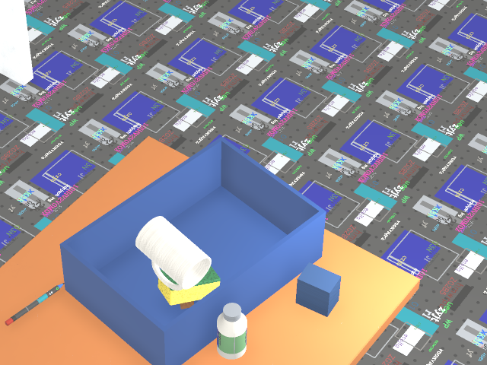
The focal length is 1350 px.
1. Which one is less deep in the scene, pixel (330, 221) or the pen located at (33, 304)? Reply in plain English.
The pen located at (33, 304) is the nearer one.
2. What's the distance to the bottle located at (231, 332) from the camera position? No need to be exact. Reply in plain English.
The bottle located at (231, 332) sits about 2.2 m away.
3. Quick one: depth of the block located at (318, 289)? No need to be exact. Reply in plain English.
About 2.3 m from the camera.
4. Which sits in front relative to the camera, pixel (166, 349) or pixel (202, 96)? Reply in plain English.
Pixel (166, 349) is closer to the camera.
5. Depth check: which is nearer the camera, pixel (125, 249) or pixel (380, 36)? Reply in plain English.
Closer: pixel (125, 249)
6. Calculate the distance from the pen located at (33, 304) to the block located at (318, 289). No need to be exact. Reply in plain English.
Looks like 0.5 m.
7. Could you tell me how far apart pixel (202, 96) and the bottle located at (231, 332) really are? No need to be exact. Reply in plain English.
I'd say 1.6 m.
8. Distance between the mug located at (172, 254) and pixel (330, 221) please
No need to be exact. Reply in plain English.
I get 1.3 m.
